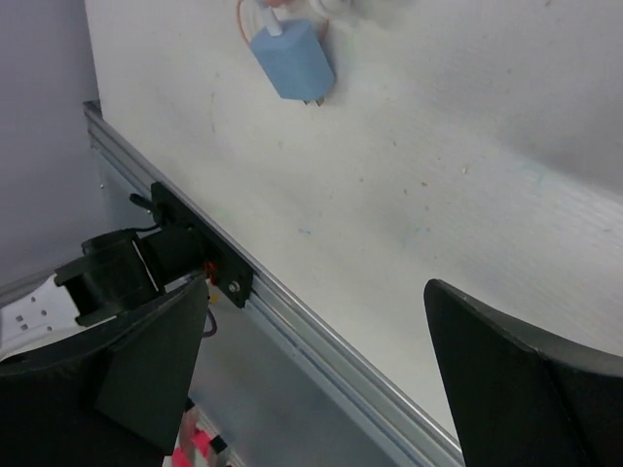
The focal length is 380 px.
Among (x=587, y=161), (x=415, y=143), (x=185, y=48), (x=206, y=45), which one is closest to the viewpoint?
(x=587, y=161)

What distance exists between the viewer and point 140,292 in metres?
0.390

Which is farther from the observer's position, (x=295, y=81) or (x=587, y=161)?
(x=295, y=81)

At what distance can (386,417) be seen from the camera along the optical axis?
0.373 m

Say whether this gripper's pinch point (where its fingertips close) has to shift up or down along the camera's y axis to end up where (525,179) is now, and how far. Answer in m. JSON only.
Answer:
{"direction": "up", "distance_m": 0.051}

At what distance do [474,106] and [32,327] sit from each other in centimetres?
44.4

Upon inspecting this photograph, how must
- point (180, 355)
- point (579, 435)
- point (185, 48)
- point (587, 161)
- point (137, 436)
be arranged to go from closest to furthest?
point (579, 435) → point (137, 436) → point (180, 355) → point (587, 161) → point (185, 48)

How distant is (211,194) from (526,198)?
1.078 feet

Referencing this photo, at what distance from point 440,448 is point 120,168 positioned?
0.561 m

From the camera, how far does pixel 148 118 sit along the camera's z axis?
0.470 metres

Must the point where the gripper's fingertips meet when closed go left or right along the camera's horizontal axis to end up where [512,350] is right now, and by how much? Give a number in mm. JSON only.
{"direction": "right", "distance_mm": 43}

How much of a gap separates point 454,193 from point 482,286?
6.6cm

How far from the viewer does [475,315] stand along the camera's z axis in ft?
0.333

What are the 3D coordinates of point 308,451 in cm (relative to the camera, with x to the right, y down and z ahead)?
(-1.5, 28.9, 51.8)

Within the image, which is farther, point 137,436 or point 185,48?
point 185,48

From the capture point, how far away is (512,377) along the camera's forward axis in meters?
0.081

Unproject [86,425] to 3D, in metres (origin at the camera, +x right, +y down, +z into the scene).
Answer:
(-0.044, 0.035, 0.071)

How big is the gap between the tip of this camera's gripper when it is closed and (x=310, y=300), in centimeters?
24.3

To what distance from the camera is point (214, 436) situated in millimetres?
767

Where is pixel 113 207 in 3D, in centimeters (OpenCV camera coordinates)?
(-36.9, -5.7, 68.1)

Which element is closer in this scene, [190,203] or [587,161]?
[587,161]

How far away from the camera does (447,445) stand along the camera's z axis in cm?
32.9

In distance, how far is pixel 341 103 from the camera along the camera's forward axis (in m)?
0.271

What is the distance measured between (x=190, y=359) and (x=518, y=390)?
98 mm

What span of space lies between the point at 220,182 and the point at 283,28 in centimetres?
20.6

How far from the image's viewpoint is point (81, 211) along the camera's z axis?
67.5cm

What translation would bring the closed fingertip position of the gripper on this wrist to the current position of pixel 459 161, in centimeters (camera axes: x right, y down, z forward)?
(8.6, -6.5, 8.0)
